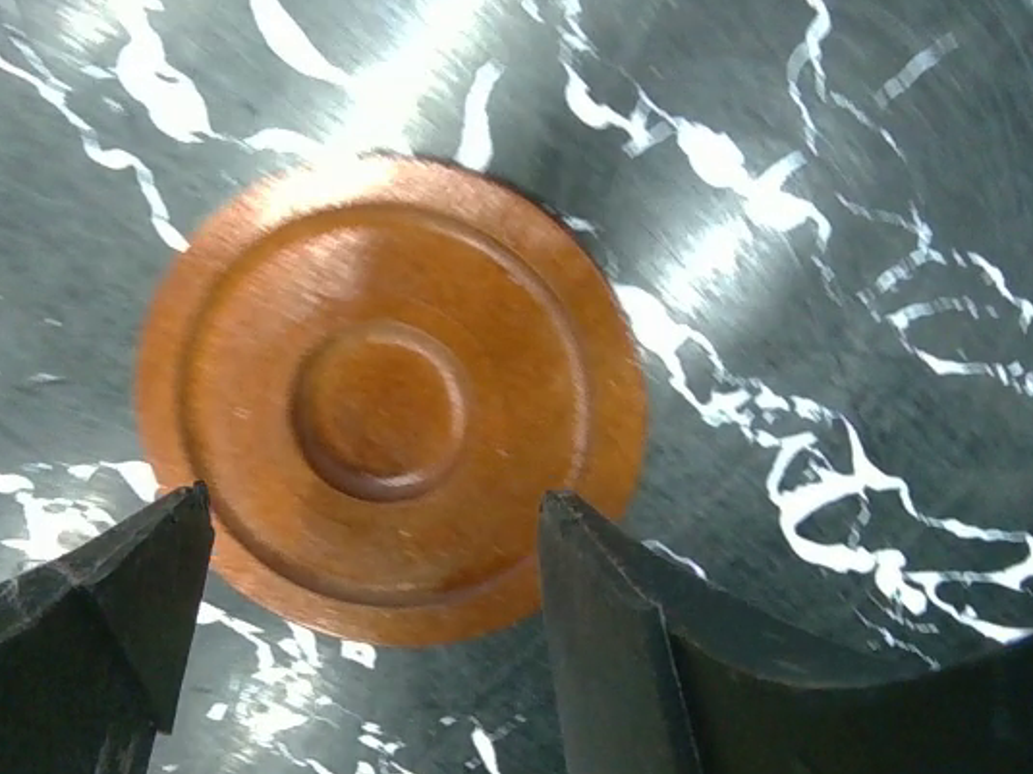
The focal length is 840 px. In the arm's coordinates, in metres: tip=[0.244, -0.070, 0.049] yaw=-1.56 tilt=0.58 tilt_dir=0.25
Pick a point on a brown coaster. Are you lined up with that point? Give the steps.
Brown coaster: pixel (389, 377)
Going straight down, the gripper lands at: (398, 438)
Error right in the picture ≈ -0.002 m
Error up in the picture ≈ 0.014 m
Picture right, in the arm's axes = (cos(yaw), sin(yaw)) = (cos(-1.56), sin(-1.56)) = (0.011, -1.000)
Picture up, in the arm's axes = (-sin(yaw), cos(yaw)) = (1.000, 0.011)
Move = error right × picture right + error up × picture up = -0.002 × (0.011, -1.000) + 0.014 × (1.000, 0.011) = (0.014, 0.002) m
Target = tip + move = (0.244, -0.070) + (0.014, 0.002) = (0.258, -0.068) m
Distance to move = √(0.014² + 0.002²) = 0.014 m
Lined up (within 0.02 m)? 0.014 < 0.02, so yes
